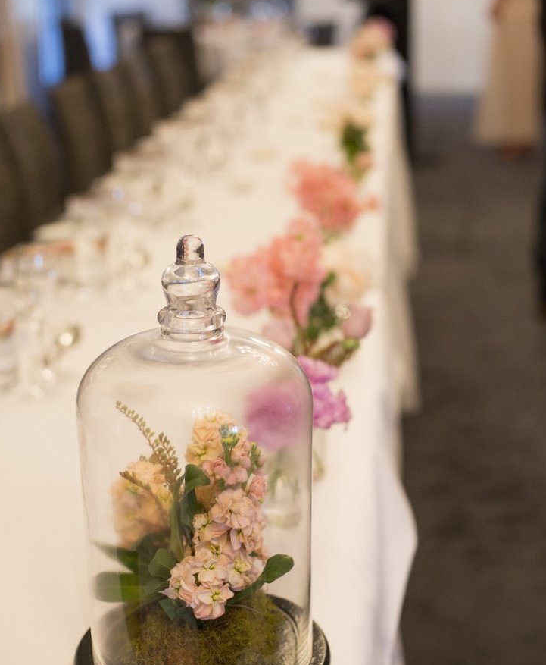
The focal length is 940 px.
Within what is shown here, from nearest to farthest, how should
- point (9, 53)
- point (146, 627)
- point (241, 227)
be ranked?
point (146, 627)
point (241, 227)
point (9, 53)

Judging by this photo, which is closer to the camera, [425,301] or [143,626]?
[143,626]

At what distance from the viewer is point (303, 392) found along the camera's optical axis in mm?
796

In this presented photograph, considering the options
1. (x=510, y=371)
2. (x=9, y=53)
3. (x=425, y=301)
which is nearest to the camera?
(x=510, y=371)

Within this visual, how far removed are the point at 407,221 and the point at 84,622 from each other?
344 centimetres

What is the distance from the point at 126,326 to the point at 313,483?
596 mm

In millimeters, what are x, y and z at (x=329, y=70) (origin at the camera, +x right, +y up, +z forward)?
(311, 1429, 5121)

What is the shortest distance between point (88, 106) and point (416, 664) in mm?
2513

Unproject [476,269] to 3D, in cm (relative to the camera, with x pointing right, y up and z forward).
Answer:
(99, 31, 457)

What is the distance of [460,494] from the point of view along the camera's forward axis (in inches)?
101

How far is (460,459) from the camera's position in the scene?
277cm

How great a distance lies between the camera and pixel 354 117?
105 inches

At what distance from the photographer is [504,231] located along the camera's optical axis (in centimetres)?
521

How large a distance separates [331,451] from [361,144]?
1.68 meters

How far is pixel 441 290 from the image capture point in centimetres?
428

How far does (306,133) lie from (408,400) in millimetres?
1125

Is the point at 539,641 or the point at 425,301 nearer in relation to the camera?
the point at 539,641

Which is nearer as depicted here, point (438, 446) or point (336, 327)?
point (336, 327)

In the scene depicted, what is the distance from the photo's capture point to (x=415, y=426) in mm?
2970

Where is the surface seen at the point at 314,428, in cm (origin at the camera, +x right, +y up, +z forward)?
(5, -11, 105)

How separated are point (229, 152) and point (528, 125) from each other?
4.59 metres

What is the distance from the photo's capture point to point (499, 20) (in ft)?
23.2

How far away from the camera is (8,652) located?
841 millimetres
